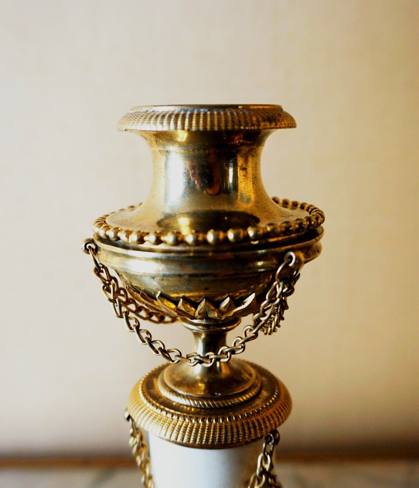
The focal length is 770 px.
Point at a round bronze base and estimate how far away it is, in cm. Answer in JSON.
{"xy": [212, 419], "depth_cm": 21.9}
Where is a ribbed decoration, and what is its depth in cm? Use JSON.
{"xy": [207, 118], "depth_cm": 19.2}
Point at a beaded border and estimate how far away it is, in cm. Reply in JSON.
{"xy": [216, 234], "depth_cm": 18.8}
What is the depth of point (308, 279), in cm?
29.1
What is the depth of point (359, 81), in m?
0.27
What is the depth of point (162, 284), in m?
0.20
